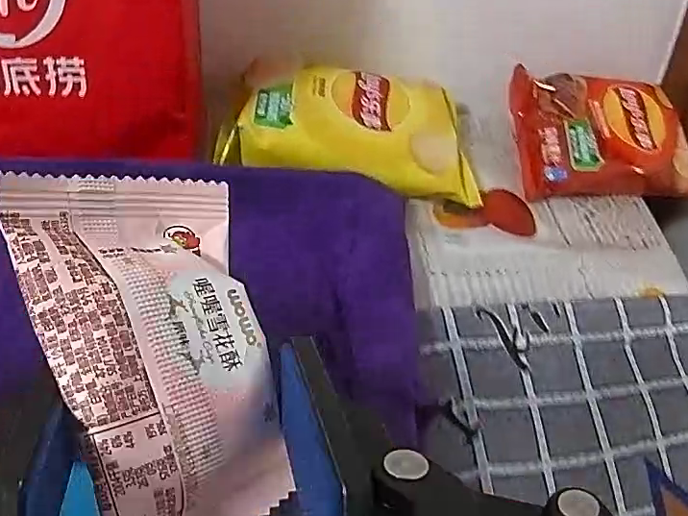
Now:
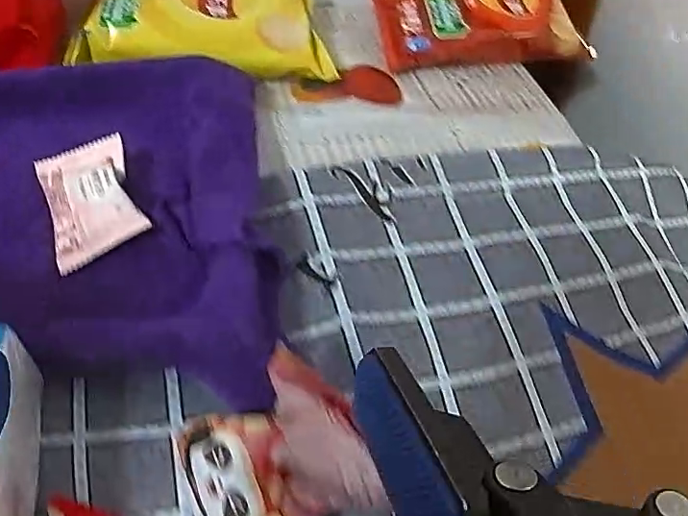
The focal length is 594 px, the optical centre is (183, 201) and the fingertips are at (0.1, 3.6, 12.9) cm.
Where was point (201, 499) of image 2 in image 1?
out of view
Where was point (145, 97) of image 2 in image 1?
[299, 209]
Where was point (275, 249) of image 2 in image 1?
[419, 388]
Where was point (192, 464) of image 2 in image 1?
out of view
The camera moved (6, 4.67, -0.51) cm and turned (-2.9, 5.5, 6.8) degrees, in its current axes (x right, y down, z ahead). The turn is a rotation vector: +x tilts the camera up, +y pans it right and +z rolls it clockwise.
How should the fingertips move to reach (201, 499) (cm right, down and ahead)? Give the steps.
In image 1: out of view, so can't triangulate
Estimated depth ~ 19.4 cm
Right of the camera ~ 0.6 cm
Down from the camera ~ 10.7 cm
From the fingertips = (right, down, depth) - fingertips = (0.6, 10.7, 19.4) - (0.1, 3.6, 12.9) = (0.5, 7.1, 6.5) cm
Is that point where the fingertips would close? no
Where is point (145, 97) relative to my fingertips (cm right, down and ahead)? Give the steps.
In image 1: (299, 209)
Lens distortion: small
Without the rotation = (299, 209) rotated by (2.9, -5.5, -6.8) degrees = (239, 169)
Parallax in x = 239 - 145 = 94 px
Pixels from centre = 239 - 183 = 56 px
Depth = (focal length * move right - pixels from centre * move ahead) / parallax = (594 * 6 - 56 * (-0.51)) / 94 = (3564 - (-28.56)) / 94 = 3592.56 / 94 = 38.2 cm
Right of the camera = (x - centre x) * depth / focal length = (145 - 183) * 38.2 / 594 = -2.4 cm
Down from the camera = (y - centre y) * depth / focal length = (97 - 201) * 38.2 / 594 = -6.7 cm
From the fingertips = (right, down, depth) - fingertips = (-2.4, -6.7, 38.2) - (0.1, 3.6, 12.9) = (-2.5, -10.3, 25.3) cm
Is that point where the fingertips would close? no
